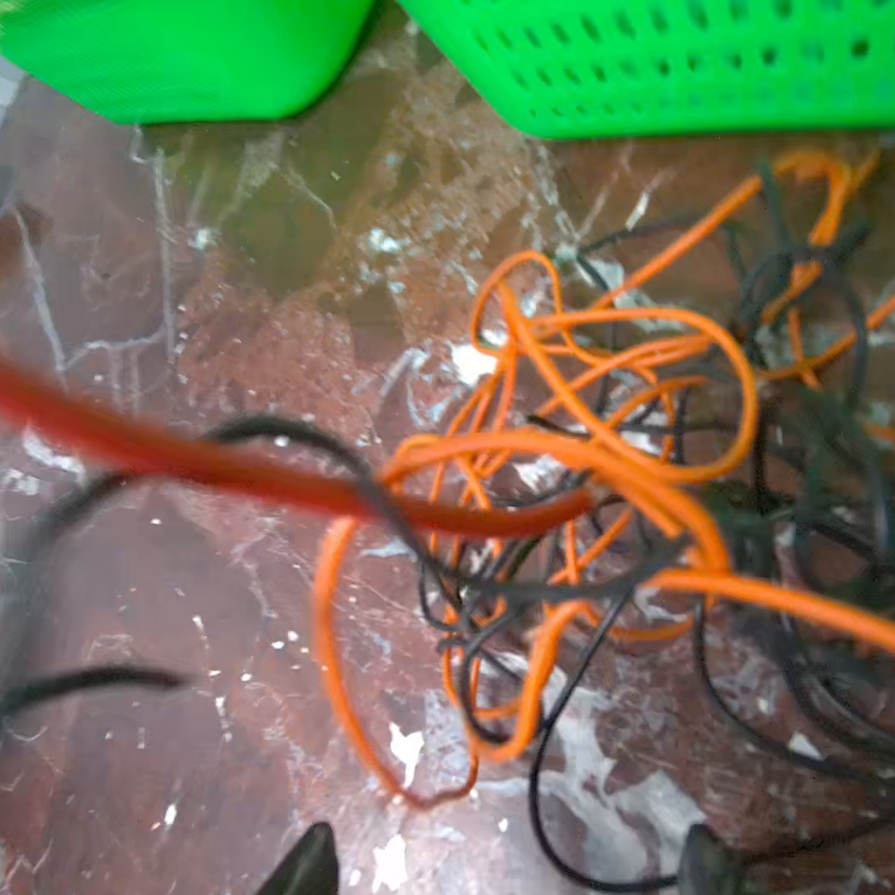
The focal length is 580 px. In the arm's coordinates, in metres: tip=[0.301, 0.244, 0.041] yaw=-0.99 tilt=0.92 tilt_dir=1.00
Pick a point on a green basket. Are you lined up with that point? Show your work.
Green basket: pixel (581, 69)
Spot straight below the gripper: (567, 825)
Error right in the picture ≈ 0.026 m
Error up in the picture ≈ 0.147 m
Picture right, in the arm's axes = (cos(yaw), sin(yaw)) = (cos(-0.99), sin(-0.99)) = (0.549, -0.836)
Picture up, in the arm's axes = (-sin(yaw), cos(yaw)) = (0.836, 0.549)
Move = error right · picture right + error up · picture up = 0.026 · (0.549, -0.836) + 0.147 · (0.836, 0.549) = (0.137, 0.059) m
Goal = tip + move = (0.301, 0.244) + (0.137, 0.059) = (0.438, 0.303) m
Distance to move = √(0.137² + 0.059²) = 0.149 m
Lined up (within 0.02 m)? 0.149 ≥ 0.02, so no
